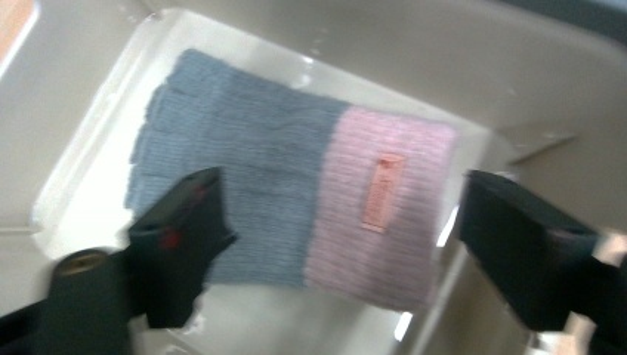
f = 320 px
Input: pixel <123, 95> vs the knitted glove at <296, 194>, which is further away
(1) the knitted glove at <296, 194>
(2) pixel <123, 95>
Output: 2
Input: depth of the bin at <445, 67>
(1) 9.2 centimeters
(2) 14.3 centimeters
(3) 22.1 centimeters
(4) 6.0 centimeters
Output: 2
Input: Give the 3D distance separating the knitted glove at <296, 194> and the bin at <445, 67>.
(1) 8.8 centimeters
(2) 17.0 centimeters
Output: 1
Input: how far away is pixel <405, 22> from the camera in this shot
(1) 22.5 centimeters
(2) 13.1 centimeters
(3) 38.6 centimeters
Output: 2
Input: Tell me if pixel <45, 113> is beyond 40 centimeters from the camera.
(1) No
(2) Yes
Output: 1
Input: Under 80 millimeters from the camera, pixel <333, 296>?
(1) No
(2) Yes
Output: 1
